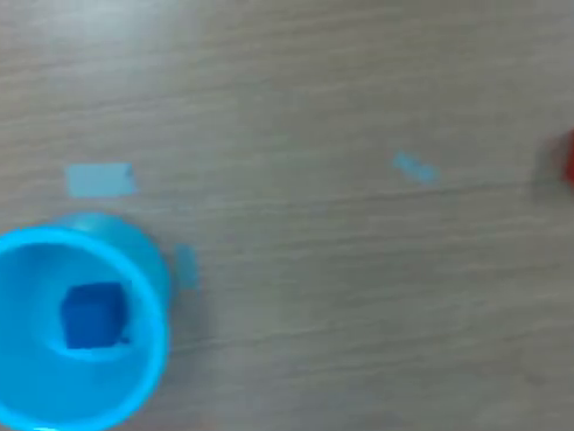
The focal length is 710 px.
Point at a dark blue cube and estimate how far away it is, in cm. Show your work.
Position in the image: (93, 308)
Endpoints: (61, 315), (126, 315)
Apparent size = 126 - 61 = 65 px
True size ~ 3.5 cm
Distance from the camera = focal length * true size / apparent size = 710 * 3.5 / 65 = 38.2 cm
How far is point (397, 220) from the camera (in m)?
0.370
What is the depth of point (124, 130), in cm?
35.8
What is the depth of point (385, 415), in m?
0.407
